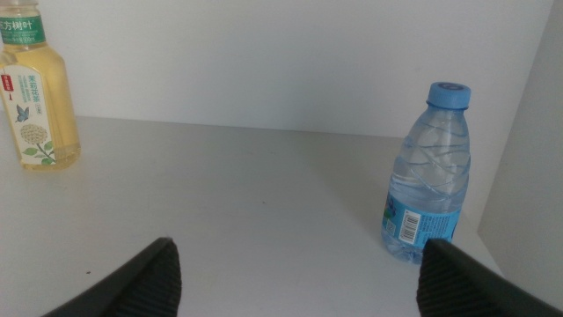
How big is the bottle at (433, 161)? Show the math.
Real span ≈ 16.4 cm
Edges: (409, 262), (453, 83)
Apparent span = sqrt((453 - 409)^2 + (262 - 83)^2) = 184 px
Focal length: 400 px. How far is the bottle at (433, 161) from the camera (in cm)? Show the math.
Distance = focal length * real span / apparent span = 400 * 16.4 / 184 = 35.7 cm
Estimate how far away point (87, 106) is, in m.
0.640
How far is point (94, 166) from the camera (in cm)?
50.4
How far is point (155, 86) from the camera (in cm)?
62.0
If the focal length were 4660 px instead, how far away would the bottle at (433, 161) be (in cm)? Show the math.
Distance = focal length * real span / apparent span = 4660 * 16.4 / 184 = 415.3 cm
